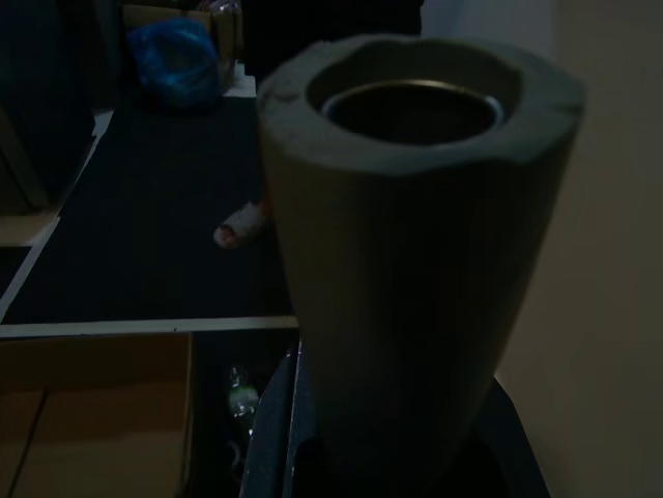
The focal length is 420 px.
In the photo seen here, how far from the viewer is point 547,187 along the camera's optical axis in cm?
4.8

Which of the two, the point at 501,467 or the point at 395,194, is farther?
the point at 501,467

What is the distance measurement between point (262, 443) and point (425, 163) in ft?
0.17

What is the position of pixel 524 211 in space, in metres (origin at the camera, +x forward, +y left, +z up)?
(0.047, -0.022, 0.004)

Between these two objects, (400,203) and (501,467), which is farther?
(501,467)

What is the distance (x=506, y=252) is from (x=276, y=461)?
4.6 cm

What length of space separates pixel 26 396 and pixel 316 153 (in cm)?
103.0

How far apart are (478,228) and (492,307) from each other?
0.042ft

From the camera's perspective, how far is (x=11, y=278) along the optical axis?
104.1 cm

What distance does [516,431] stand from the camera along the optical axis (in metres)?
0.07

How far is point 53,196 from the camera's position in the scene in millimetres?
1213

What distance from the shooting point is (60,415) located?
807mm

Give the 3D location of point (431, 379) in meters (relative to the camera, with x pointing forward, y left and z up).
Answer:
(0.056, -0.013, -0.018)

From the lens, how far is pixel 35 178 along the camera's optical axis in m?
1.13

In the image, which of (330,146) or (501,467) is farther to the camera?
(501,467)

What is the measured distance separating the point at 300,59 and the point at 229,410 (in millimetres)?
881

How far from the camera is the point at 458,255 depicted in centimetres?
4.6

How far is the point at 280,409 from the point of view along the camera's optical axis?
71mm

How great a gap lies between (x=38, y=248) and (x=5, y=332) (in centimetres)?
26.4

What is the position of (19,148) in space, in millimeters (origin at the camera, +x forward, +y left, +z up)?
(1065, 797, 247)

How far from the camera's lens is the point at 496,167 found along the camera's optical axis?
42 mm
